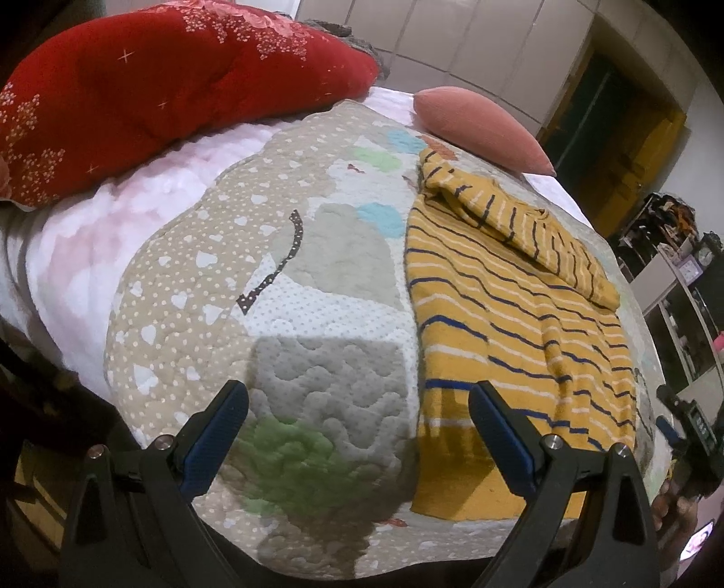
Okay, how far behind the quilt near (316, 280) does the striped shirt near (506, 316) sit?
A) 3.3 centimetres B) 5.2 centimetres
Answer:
A) 3.3 centimetres
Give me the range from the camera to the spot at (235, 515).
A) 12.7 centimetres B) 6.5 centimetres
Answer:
A) 12.7 centimetres
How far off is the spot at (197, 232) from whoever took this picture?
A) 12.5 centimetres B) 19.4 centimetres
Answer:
B) 19.4 centimetres
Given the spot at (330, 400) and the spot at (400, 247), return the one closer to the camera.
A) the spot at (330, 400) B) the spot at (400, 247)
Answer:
A) the spot at (330, 400)
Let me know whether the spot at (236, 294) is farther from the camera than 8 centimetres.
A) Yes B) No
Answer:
A) Yes
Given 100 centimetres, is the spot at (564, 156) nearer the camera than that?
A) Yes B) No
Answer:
B) No
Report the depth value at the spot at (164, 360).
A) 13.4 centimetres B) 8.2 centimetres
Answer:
A) 13.4 centimetres
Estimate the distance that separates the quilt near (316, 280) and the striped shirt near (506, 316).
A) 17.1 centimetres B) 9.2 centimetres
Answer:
A) 17.1 centimetres
